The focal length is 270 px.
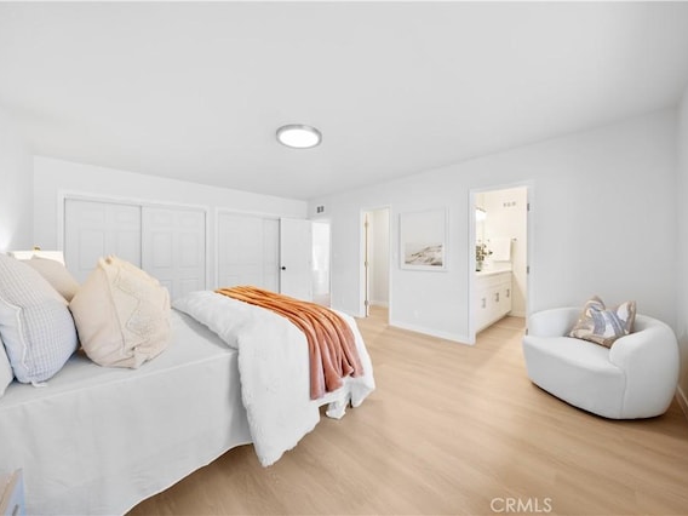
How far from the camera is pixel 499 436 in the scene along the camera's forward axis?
70.2 inches

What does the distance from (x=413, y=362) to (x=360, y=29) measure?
289 centimetres

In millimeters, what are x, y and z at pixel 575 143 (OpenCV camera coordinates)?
(2354, -1166, 2846)

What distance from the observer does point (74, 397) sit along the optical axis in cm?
101

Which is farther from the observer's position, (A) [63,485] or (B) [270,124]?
(B) [270,124]

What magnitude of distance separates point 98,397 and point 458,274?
12.1 ft

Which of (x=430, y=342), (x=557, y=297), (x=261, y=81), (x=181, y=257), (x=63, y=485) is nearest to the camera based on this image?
(x=63, y=485)

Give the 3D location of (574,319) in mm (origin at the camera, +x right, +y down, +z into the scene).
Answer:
(2186, 584, 2655)

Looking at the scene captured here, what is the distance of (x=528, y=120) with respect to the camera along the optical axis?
2546 mm

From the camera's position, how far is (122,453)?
1097 millimetres

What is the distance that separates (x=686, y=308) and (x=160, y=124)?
4.62 meters

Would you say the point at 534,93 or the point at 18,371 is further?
the point at 534,93

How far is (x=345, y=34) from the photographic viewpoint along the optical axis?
1.50 meters

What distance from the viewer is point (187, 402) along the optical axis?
1.26 metres

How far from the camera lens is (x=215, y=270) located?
15.5 feet

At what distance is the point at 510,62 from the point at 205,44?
74.0 inches

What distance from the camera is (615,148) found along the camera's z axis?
2647mm

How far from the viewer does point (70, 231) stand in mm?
3484

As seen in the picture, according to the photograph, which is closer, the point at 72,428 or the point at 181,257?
the point at 72,428

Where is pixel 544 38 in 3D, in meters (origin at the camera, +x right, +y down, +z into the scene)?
(1.13, -1.25, 1.58)

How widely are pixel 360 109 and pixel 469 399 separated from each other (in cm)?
256

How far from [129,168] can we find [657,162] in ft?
19.5

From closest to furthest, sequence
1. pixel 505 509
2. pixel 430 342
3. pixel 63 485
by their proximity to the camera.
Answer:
pixel 63 485 < pixel 505 509 < pixel 430 342
